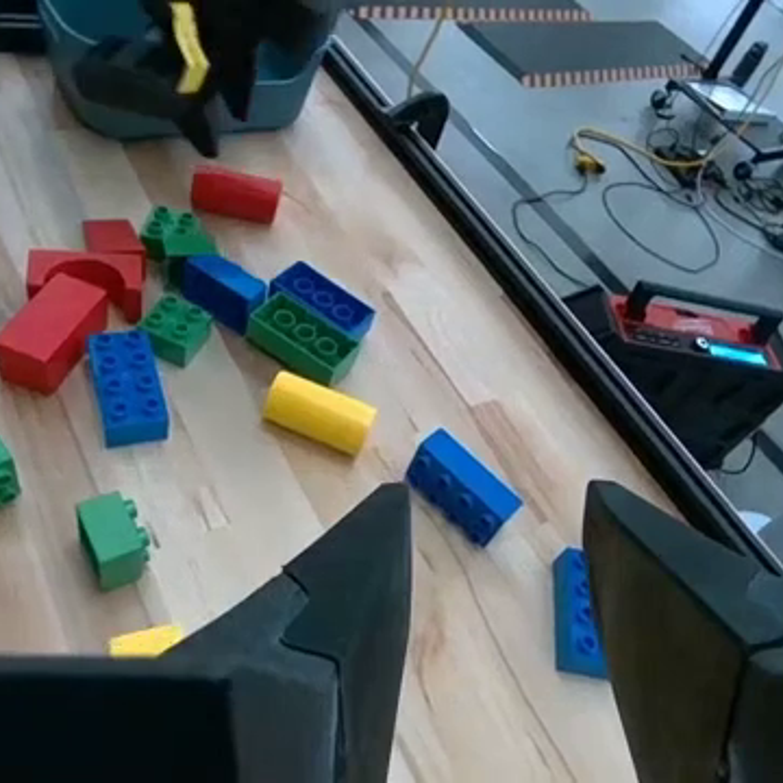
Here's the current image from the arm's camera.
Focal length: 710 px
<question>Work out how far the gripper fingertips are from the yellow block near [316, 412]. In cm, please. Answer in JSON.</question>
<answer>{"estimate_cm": 29.9}</answer>
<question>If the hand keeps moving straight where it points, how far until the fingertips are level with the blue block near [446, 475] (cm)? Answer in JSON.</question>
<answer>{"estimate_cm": 25.9}</answer>
